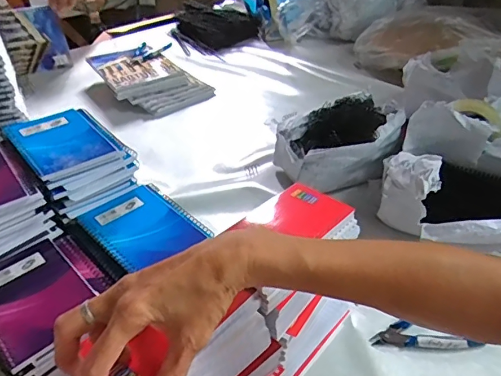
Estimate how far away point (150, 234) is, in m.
0.48
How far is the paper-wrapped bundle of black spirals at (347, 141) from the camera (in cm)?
71.3
